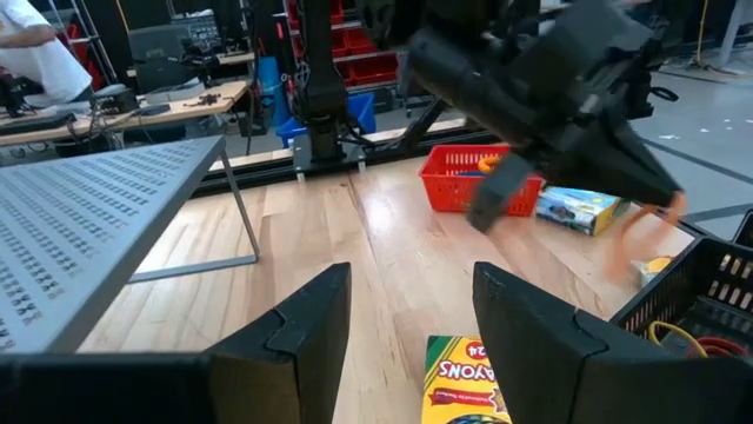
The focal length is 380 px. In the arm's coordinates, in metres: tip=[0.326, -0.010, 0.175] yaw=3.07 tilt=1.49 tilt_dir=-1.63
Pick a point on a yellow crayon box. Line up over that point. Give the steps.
Yellow crayon box: pixel (467, 377)
Spot straight below the gripper: below the image
Offset right in the image ≈ 0.024 m
Offset up in the image ≈ 0.097 m
Image right, in the arm's axes = (cos(yaw), sin(yaw)) = (cos(3.07), sin(3.07)) = (-0.997, 0.072)
Image up, in the arm's axes = (-sin(yaw), cos(yaw)) = (-0.072, -0.997)
Move = offset right · image right + offset up · image up = 0.024 · (-0.997, 0.072) + 0.097 · (-0.072, -0.997) = (-0.031, -0.095) m
Target = tip + move = (0.326, -0.010) + (-0.031, -0.095) = (0.295, -0.105) m
Length of the move = √((-0.031)² + (-0.095)²) = 0.100 m
Already lined up (within 0.02 m)? 0.100 ≥ 0.02, so no
